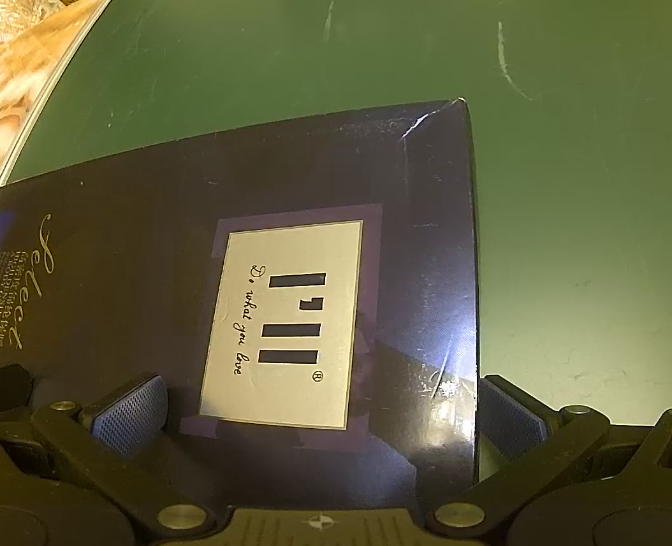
Has the point at x=46, y=77 got more than 80 centimetres of space between it and the camera?
(A) No
(B) Yes
A

How far away from the viewer does the point at x=306, y=213 sit?
(A) 14 centimetres
(B) 52 centimetres
(C) 8 centimetres
(D) 28 centimetres
A

what depth is the point at x=426, y=417 at
(A) 11 centimetres
(B) 5 centimetres
A

I need the depth offset of the point at x=423, y=5 relative to the point at x=561, y=242, please.
(A) 6 centimetres
(B) 8 centimetres
(C) 13 centimetres
B

Given 16 centimetres, is the point at x=68, y=64 nearer the camera than that?
(A) Yes
(B) No
B

Quick one: depth of the point at x=251, y=190?
(A) 15 centimetres
(B) 3 centimetres
(C) 9 centimetres
(D) 5 centimetres
A

How far is the point at x=306, y=213 located from the point at x=561, y=242?
(A) 22 centimetres
(B) 5 centimetres
(C) 10 centimetres
C

